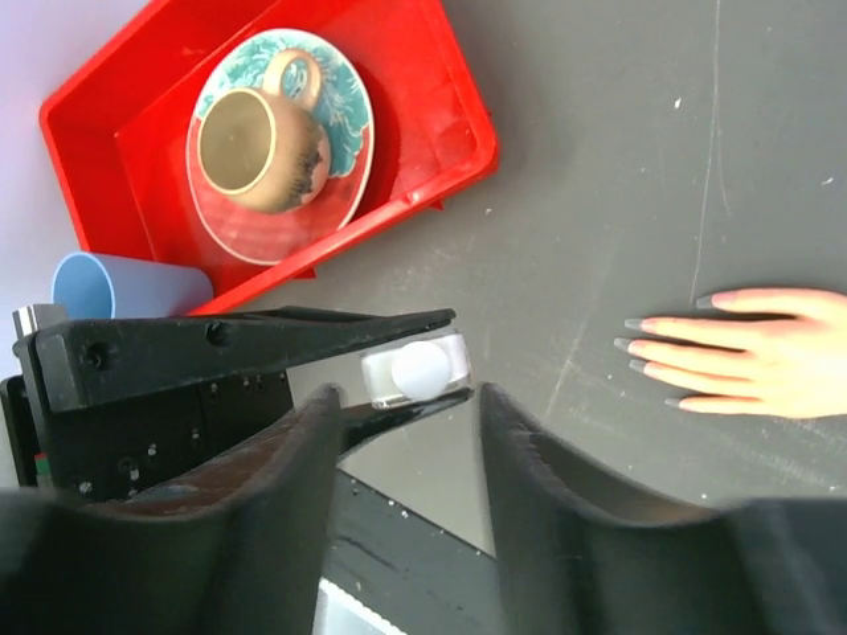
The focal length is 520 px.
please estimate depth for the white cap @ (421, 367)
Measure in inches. ~6.6 inches.
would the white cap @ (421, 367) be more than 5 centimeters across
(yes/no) No.
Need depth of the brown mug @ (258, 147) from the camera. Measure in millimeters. ~450 millimeters.
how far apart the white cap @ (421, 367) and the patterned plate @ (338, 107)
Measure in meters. ~0.376 meters.
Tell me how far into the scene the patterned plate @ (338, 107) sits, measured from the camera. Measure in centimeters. ~47.0 centimeters.
